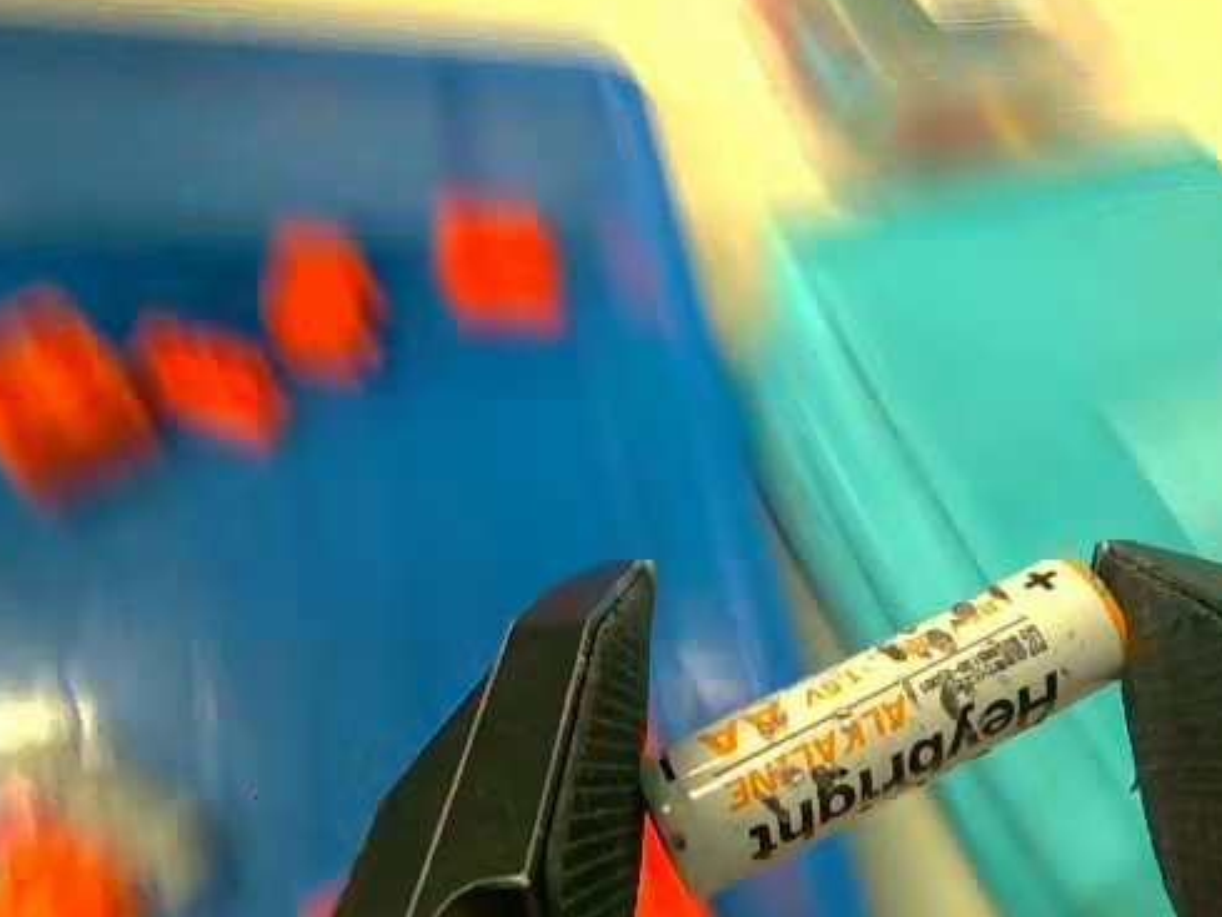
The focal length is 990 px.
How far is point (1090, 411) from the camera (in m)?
0.239
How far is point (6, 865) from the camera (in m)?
0.185
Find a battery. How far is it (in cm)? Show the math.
Location: (885, 725)
Endpoints: (661, 834), (1113, 602)
Span in pixels = √((1113 - 661)² + (834 - 602)²) = 508 px
True span ≈ 4.8 cm
Distance from the camera = focal length · true span / span in pixels = 990 · 4.8 / 508 = 9.4 cm
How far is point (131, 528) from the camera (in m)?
0.228
